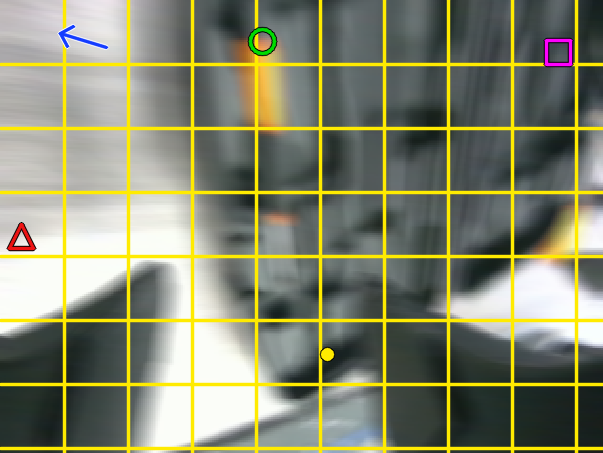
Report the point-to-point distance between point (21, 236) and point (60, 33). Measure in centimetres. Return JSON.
{"result_cm": 7.7}
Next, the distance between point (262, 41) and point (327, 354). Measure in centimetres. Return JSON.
{"result_cm": 19.0}
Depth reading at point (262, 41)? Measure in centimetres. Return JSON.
{"result_cm": 14.4}
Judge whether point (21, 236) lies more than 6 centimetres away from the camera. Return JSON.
{"result": true}
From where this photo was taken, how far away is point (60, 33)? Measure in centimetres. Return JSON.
{"result_cm": 13.1}
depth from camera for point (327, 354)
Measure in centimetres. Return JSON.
{"result_cm": 26.1}
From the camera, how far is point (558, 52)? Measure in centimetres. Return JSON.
{"result_cm": 27.5}
